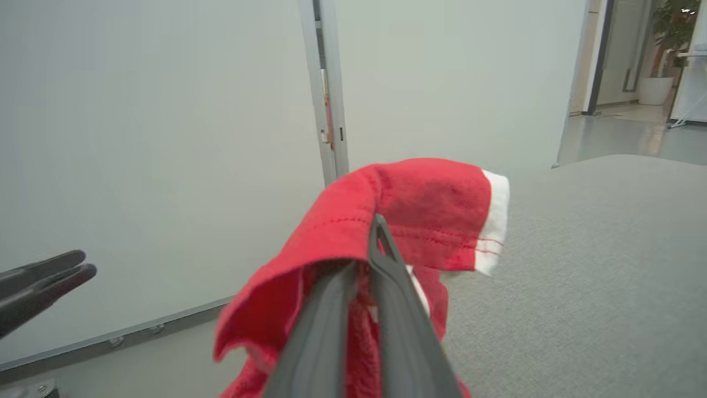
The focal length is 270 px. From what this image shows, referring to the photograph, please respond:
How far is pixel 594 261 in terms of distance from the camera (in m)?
0.348

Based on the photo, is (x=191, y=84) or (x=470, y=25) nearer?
(x=191, y=84)

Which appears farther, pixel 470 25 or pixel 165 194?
pixel 470 25

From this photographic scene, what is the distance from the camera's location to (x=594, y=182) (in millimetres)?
576

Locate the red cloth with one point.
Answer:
(420, 204)

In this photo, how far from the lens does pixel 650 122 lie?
8.994ft

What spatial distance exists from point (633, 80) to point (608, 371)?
4437 millimetres

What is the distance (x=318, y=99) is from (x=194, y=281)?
598mm

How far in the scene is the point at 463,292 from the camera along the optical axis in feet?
1.069

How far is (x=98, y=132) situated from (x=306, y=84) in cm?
46.2

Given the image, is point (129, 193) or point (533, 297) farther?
point (129, 193)

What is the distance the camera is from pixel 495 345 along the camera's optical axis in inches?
10.29

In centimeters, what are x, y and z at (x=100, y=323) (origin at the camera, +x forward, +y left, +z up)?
(67.4, 65.8, -32.5)

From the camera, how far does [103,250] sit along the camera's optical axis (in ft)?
2.040

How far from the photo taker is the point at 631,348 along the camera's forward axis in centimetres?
24.0

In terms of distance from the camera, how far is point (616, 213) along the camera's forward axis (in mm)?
448

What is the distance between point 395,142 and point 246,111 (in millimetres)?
425

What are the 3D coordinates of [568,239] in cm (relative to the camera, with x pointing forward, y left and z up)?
(39.5, -32.2, -6.1)
